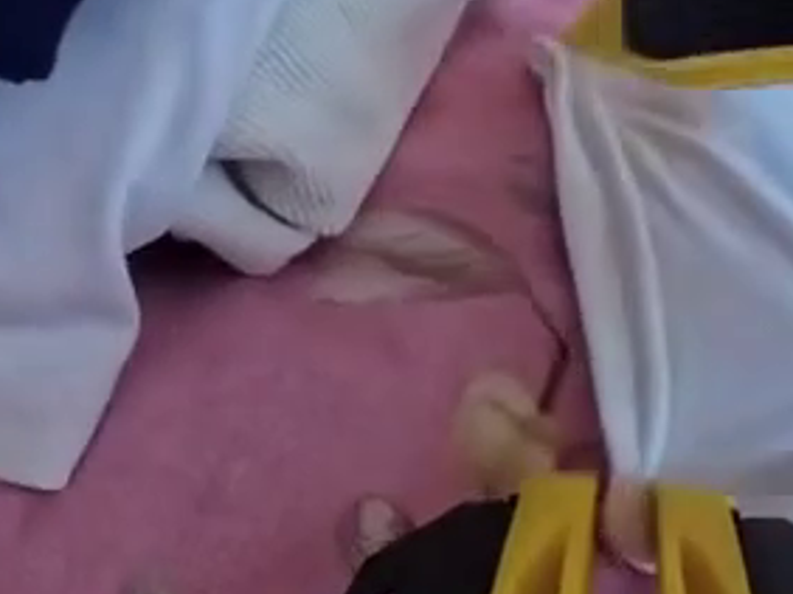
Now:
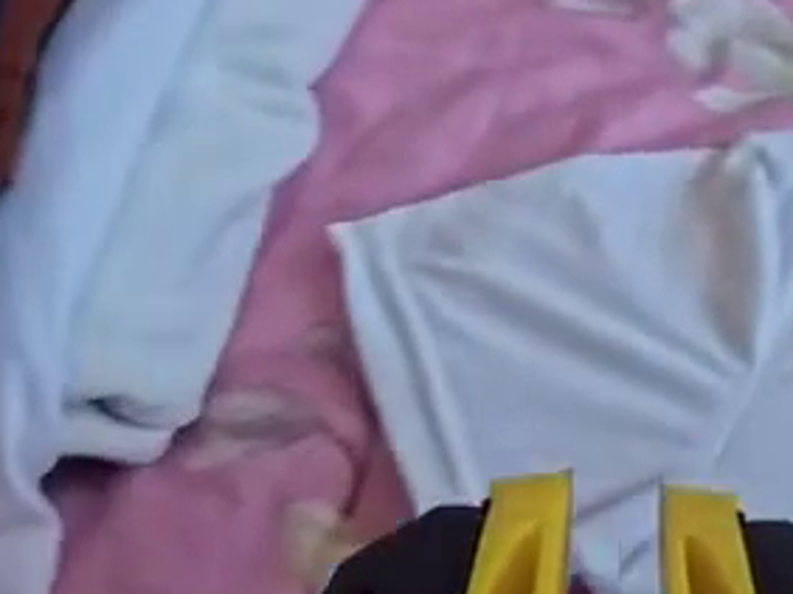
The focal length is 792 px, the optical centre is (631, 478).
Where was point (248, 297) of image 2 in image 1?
[426, 104]
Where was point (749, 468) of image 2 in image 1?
out of view
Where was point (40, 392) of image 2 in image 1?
[194, 116]
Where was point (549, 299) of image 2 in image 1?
[786, 214]
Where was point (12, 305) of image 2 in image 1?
out of view
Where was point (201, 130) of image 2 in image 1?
out of view
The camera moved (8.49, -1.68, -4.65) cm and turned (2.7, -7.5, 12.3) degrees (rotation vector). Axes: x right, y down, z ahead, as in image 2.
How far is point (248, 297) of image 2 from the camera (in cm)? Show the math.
In image 1: (426, 104)
Lens distortion: too large to triangulate
Depth ≈ 25.4 cm
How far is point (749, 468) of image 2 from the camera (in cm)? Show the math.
In image 1: out of view, so can't triangulate
Depth ≈ 25.0 cm
